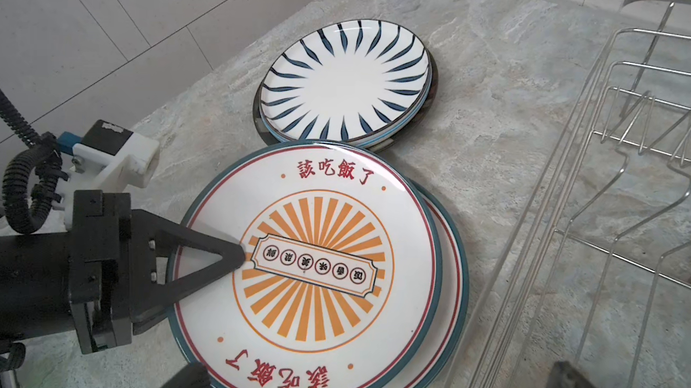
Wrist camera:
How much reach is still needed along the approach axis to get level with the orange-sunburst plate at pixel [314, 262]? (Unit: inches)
about 6.5 in
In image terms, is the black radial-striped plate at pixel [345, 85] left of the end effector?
yes
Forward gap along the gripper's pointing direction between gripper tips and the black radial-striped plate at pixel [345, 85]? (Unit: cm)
about 36.1 cm
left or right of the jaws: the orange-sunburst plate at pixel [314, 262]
left
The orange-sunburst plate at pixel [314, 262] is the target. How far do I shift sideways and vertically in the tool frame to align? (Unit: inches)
left: 1.6 in, down: 3.8 in
